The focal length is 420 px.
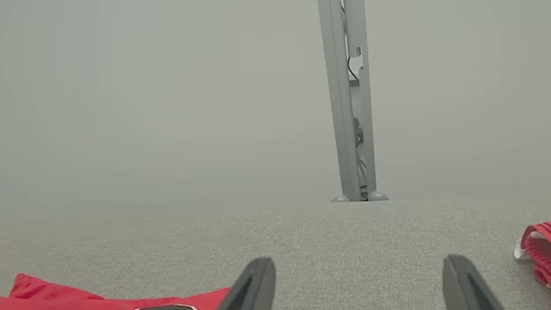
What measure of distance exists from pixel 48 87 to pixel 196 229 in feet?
1.839

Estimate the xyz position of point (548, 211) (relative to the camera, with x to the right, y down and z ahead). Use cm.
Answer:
(28.4, 5.4, 39.4)

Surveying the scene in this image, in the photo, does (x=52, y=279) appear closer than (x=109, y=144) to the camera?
Yes

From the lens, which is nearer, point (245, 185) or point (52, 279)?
point (52, 279)

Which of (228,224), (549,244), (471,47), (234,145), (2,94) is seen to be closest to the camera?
(549,244)

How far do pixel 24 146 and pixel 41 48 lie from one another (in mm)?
209

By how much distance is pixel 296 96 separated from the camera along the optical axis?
770 mm

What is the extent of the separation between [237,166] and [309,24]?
0.289 metres

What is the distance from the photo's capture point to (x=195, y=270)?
0.388 metres

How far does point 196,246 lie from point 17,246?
0.243 meters

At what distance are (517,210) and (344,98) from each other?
0.404m

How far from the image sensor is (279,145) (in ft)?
2.642

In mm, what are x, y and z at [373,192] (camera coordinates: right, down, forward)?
(188, 71, 797)

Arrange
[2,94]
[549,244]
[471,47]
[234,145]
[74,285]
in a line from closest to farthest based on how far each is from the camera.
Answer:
[549,244] → [74,285] → [471,47] → [234,145] → [2,94]

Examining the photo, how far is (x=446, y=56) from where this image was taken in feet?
2.250

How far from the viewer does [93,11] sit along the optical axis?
816mm

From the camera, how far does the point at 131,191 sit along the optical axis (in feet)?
3.014

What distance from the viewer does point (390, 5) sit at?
69.0cm

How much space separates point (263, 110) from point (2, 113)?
0.523 meters

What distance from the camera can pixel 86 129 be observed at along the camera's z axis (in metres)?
0.897

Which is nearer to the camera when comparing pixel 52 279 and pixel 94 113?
pixel 52 279

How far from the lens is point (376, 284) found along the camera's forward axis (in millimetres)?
321

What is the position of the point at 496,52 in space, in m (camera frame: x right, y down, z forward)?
(0.355, -0.168, 0.661)
